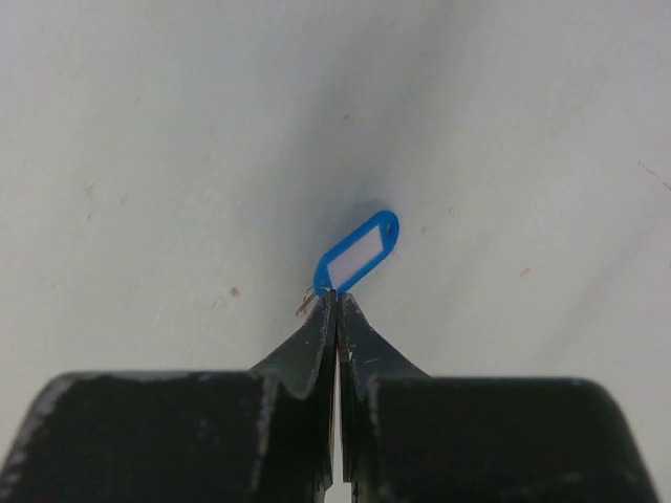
If I'm looking through this camera, how far away is pixel (148, 433)? I need it in metres. Roughly is fine. Leave out the unit.
Answer: 0.03
How long would a straight line from pixel (604, 112) to pixel (148, 433) be? I need it in metres. Roughly is fine. Leave out the unit.
Answer: 0.21
Work out which of pixel (330, 357) and pixel (153, 104) is closer to the camera.
Answer: pixel (330, 357)
distance camera pixel (441, 238)
I need it in metres. Roughly is fine. Leave out the unit.
Answer: 0.19
Kindly provide the distance between pixel (309, 263) and pixel (330, 357). I need it in metres. Roughly is fine. Leave out the unit.
Answer: 0.09
